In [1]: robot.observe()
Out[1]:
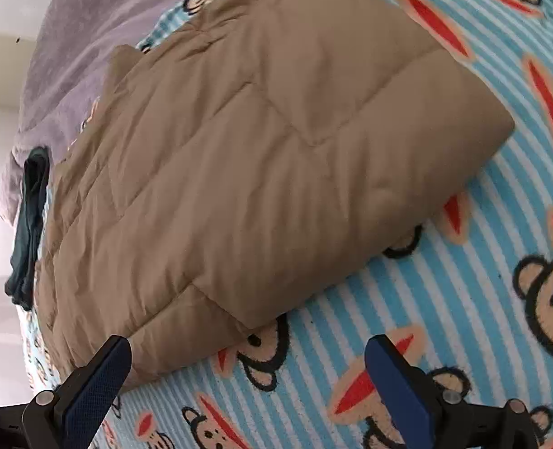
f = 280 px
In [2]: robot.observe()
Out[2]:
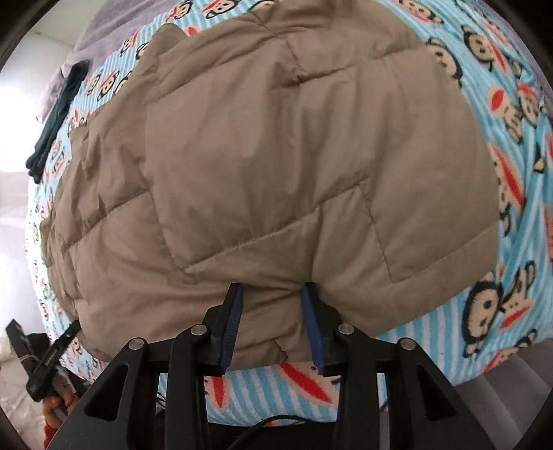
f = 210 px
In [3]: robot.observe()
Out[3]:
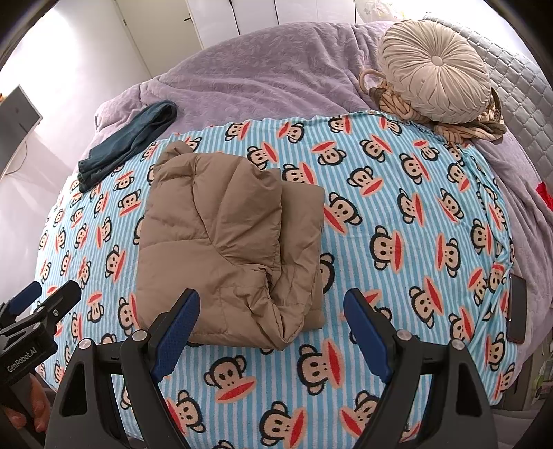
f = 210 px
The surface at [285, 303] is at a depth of 0.248 metres.
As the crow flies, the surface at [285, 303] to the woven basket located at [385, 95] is 0.603 metres.
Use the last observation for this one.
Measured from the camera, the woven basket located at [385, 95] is 0.441 metres away.
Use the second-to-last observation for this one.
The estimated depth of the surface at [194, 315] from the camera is 0.117 metres.
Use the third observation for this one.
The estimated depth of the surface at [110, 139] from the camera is 0.591 metres.
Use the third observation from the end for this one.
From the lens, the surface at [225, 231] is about 0.124 metres away.
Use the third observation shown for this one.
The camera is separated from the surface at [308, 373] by 0.263 metres.
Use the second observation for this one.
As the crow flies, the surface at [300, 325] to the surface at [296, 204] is 0.066 metres.
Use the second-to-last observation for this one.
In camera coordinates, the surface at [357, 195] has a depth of 0.090 metres.
